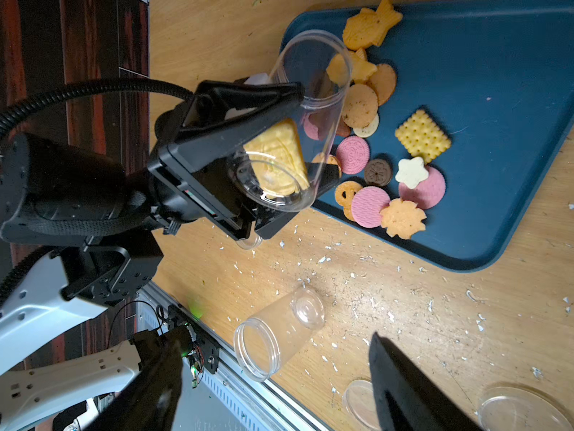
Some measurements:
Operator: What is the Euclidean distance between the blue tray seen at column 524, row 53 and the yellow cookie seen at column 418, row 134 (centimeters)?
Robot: 9.0 cm
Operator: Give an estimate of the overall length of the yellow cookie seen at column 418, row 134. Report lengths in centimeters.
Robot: 4.6 cm
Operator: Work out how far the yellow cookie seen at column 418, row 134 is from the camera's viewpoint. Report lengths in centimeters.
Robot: 24.6 cm
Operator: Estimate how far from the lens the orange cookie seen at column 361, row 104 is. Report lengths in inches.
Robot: 10.8 in
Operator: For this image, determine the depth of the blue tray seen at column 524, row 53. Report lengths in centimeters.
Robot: 20.0 cm
